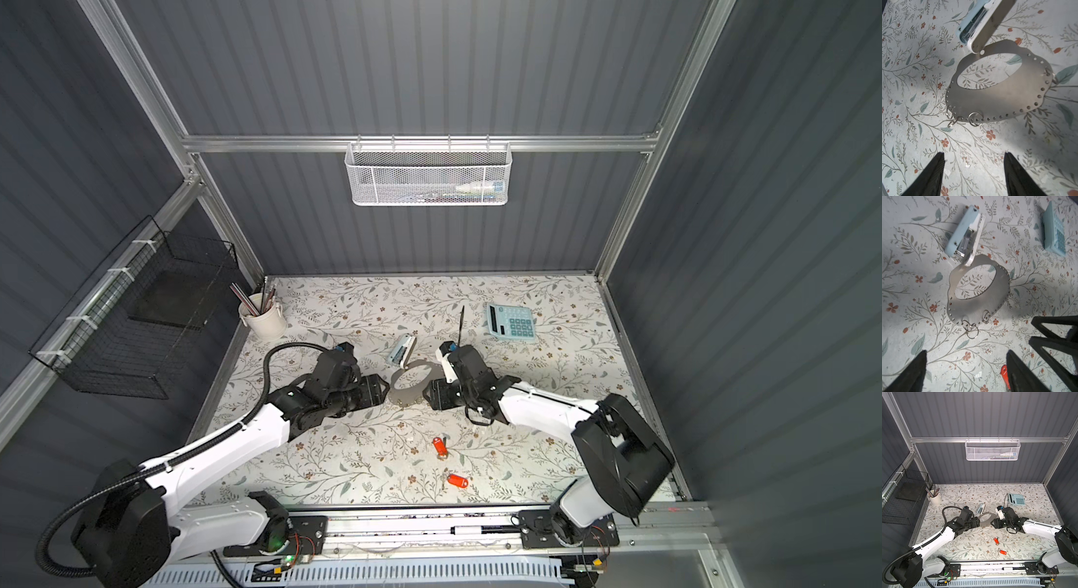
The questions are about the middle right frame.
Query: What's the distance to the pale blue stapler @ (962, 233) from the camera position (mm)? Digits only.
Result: 187
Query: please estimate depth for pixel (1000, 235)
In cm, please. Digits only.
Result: 27.9
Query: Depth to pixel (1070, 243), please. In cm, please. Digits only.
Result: 48.9
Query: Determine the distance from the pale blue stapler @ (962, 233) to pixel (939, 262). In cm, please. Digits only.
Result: 6.2
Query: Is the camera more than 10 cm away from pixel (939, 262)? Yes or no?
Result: Yes
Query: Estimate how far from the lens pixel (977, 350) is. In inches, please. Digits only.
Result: 8.5
